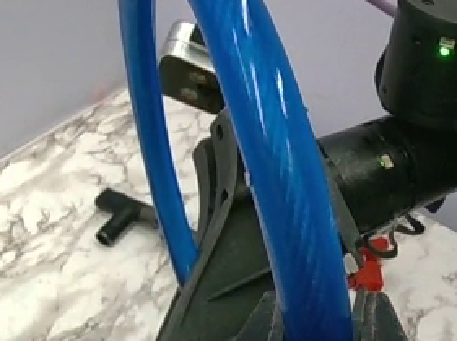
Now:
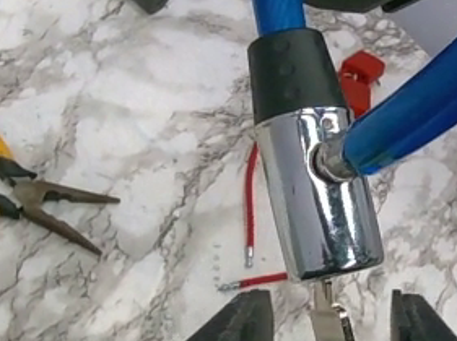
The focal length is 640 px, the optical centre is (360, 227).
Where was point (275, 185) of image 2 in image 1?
out of view
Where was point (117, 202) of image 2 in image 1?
out of view
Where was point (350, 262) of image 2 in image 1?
moved
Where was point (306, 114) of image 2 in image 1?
out of view
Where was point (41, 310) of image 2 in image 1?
out of view
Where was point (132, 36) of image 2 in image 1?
hidden
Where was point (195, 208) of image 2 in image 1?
out of view
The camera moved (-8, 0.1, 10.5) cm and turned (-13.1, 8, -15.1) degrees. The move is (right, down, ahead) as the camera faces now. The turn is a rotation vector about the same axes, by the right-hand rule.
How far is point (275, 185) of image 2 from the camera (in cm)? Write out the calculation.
Same point in image 1: out of view, so can't triangulate
Depth ≈ 14.9 cm
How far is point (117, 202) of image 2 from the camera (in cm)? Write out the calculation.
Same point in image 1: out of view, so can't triangulate
Depth ≈ 45.5 cm
